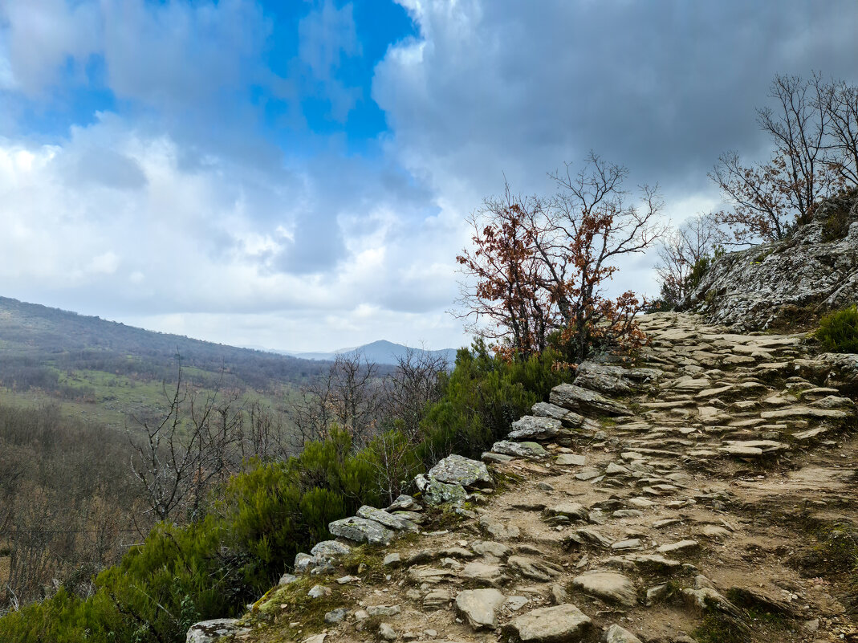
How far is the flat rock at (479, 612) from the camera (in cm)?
241.7
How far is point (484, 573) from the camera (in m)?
2.770
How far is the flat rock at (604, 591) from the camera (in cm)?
244.5
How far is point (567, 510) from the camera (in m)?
3.641
